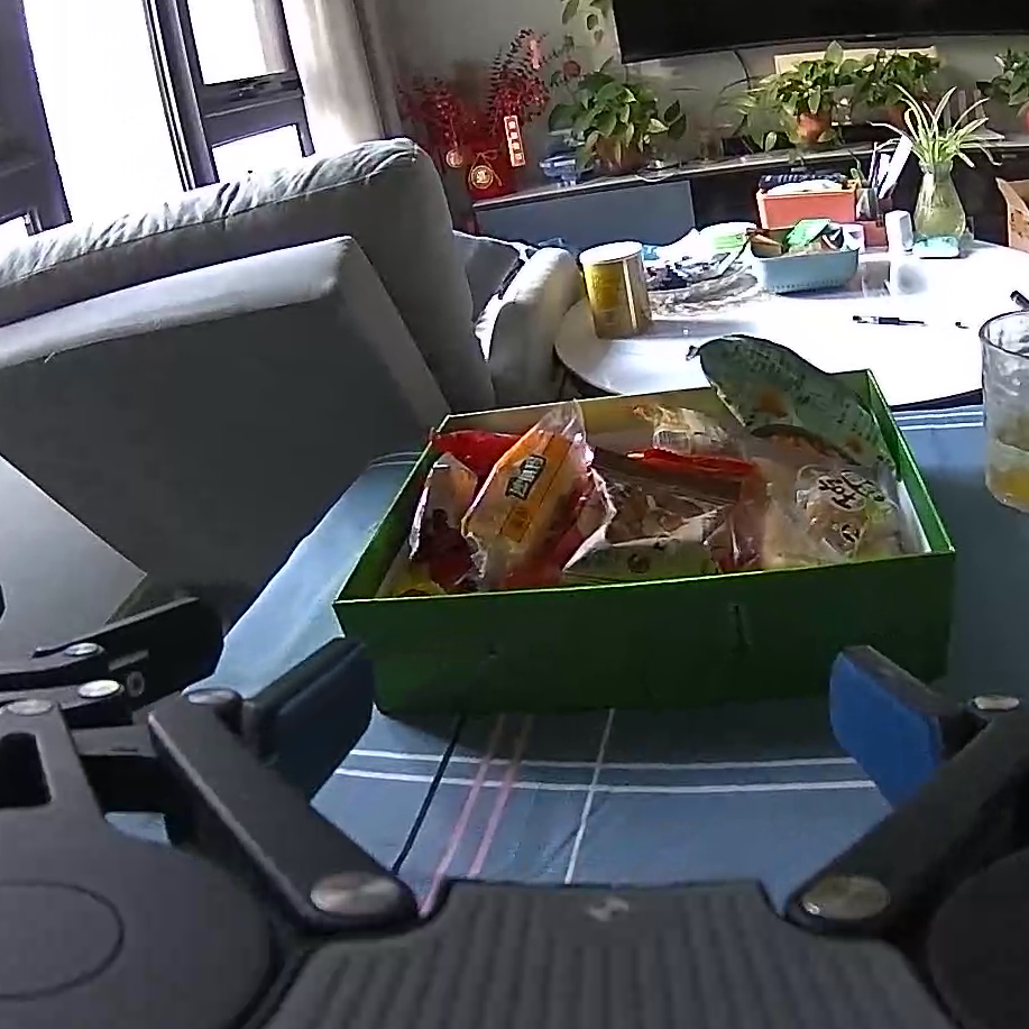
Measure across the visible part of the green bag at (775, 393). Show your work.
Real span ≈ 10.3 cm
Opposite edges: (700, 365), (879, 432)
Span in pixels = sqrt((879 - 700)^2 + (432 - 365)^2) = 191 px
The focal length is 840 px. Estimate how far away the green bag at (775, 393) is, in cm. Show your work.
Distance from the camera = focal length * real span / span in pixels = 840 * 10.3 / 191 = 45.3 cm
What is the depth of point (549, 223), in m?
2.488
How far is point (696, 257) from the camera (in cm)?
128.2
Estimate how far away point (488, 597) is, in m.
0.348
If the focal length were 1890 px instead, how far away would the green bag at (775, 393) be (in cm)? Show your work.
Distance from the camera = focal length * real span / span in pixels = 1890 * 10.3 / 191 = 101.9 cm
